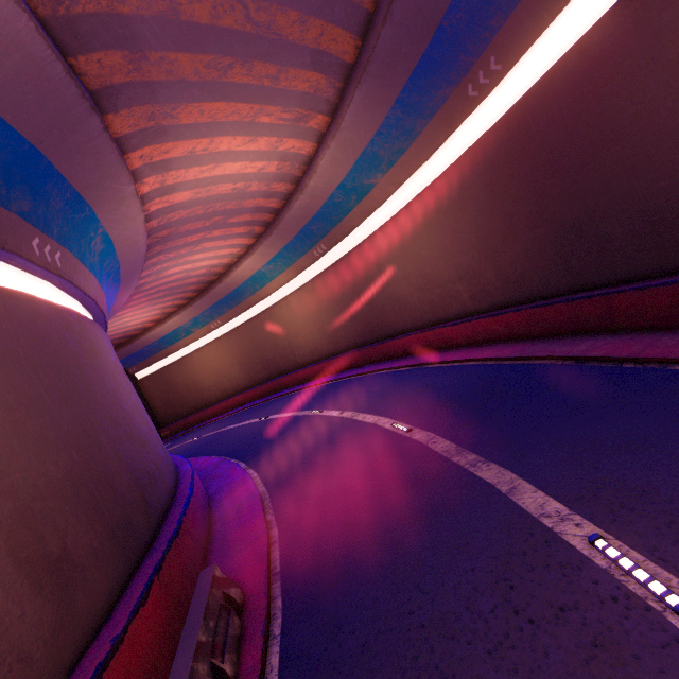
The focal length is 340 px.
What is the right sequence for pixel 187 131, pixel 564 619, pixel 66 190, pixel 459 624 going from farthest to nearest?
pixel 187 131
pixel 66 190
pixel 459 624
pixel 564 619

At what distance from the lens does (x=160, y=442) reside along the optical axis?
43.1 ft

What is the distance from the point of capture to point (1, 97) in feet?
20.5

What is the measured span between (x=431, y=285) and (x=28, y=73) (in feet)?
52.0

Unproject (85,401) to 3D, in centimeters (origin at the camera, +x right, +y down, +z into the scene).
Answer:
(-592, 145, 791)

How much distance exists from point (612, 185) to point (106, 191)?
14441mm

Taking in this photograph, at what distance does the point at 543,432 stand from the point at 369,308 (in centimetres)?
1625

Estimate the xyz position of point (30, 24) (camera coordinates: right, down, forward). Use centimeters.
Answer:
(-533, -542, 585)

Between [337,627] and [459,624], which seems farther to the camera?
[337,627]

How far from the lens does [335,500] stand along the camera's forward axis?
870 centimetres

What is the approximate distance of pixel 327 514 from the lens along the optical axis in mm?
8258

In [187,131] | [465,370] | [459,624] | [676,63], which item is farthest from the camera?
[465,370]

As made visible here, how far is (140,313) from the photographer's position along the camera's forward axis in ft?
98.7

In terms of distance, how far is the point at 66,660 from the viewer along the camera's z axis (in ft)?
15.3

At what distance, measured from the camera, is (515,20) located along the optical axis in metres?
8.88

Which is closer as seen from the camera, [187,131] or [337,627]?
[337,627]

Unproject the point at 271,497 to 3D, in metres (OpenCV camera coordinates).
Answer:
(-2.16, 4.98, 10.73)

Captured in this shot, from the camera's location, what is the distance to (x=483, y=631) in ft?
13.5

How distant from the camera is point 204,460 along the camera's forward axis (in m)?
19.3

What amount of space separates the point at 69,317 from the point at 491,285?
15.1 meters

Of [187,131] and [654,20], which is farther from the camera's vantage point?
[187,131]

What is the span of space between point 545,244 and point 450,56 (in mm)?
6721

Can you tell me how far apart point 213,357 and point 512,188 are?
32.3 meters
